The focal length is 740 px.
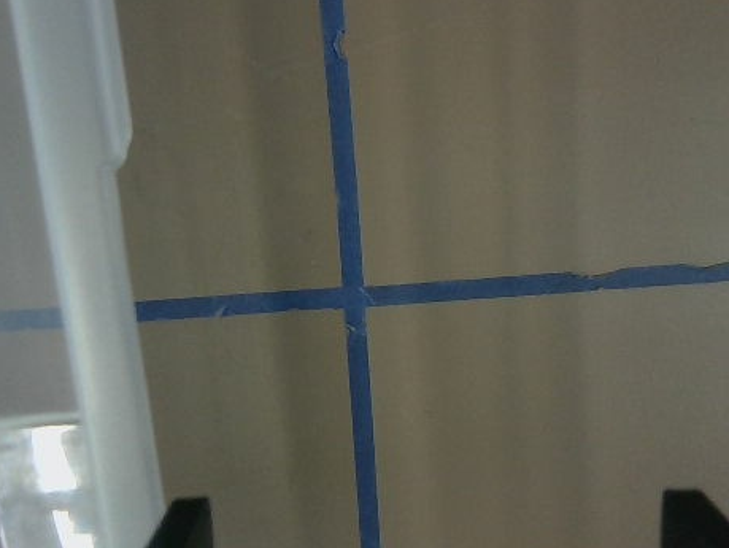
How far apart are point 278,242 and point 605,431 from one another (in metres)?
0.18

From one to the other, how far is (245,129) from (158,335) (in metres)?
0.10

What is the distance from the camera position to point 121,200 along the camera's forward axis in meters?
0.33

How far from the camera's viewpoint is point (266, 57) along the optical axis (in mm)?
318

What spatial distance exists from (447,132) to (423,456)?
15.9 cm

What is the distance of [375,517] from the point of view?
0.38 metres

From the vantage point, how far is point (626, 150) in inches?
13.01

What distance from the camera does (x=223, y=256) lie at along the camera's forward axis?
0.34m

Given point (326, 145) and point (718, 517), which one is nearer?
point (718, 517)

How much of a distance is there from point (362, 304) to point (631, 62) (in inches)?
6.38

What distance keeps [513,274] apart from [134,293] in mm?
176

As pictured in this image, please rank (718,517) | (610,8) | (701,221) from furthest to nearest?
(701,221), (610,8), (718,517)

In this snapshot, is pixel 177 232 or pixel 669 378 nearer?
pixel 177 232

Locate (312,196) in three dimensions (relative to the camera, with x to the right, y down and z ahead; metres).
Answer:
(-0.024, -0.035, 0.334)

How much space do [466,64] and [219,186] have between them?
122mm

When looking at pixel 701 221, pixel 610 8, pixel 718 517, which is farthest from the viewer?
pixel 701 221

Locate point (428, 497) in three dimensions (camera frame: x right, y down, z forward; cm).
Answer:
(3.2, 11.2, 37.4)

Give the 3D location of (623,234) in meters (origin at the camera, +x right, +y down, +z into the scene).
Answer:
(0.120, -0.018, 0.340)

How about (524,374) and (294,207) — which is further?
(524,374)

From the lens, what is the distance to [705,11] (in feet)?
1.03

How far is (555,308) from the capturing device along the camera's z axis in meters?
0.35

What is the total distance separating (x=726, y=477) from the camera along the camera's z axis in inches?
14.69

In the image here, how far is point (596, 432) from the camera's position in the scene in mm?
366
